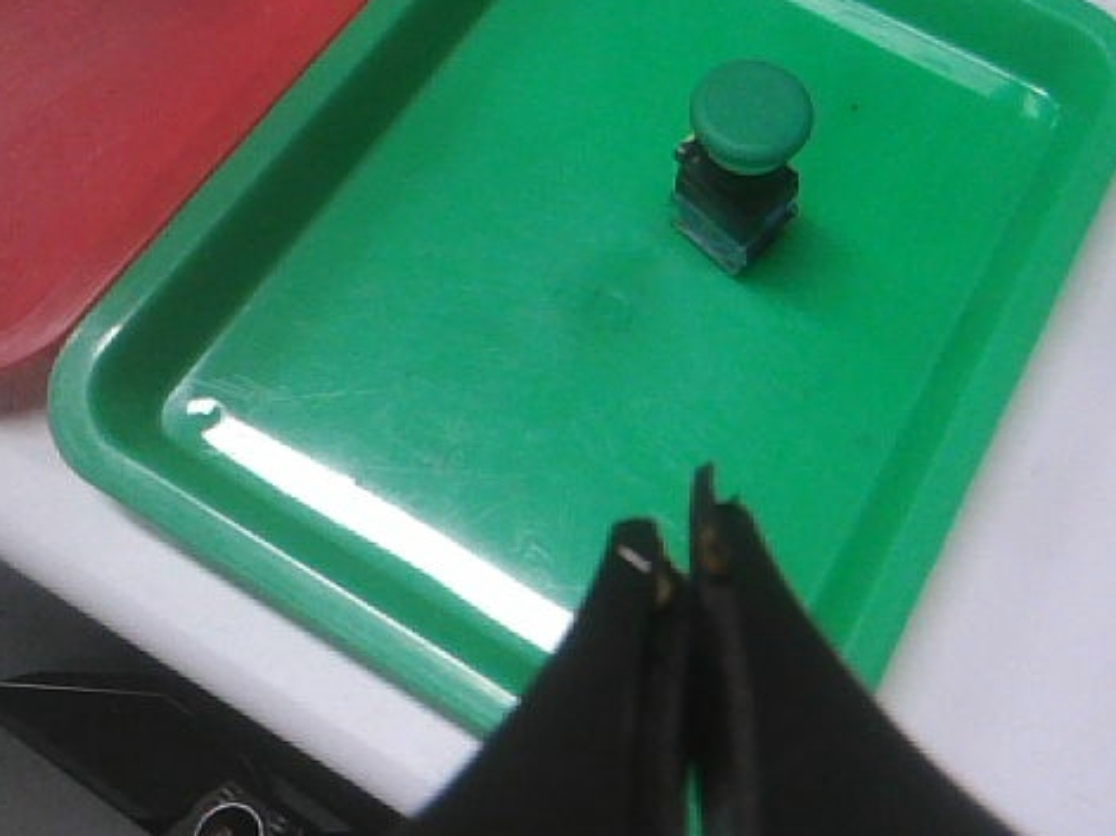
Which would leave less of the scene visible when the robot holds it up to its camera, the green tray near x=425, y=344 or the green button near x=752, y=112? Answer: the green tray
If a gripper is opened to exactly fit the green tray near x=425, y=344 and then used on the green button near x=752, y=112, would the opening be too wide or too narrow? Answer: too wide
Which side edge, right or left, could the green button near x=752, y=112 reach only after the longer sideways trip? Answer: left
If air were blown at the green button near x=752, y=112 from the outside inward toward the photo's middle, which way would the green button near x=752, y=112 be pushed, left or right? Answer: left
